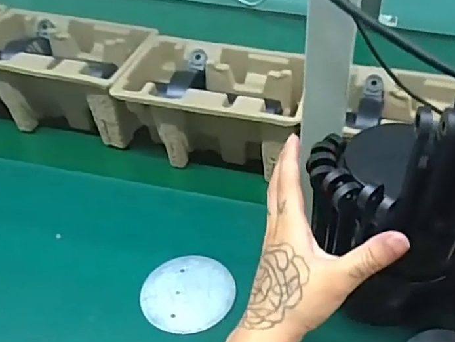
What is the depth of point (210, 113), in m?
0.588
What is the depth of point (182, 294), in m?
0.518
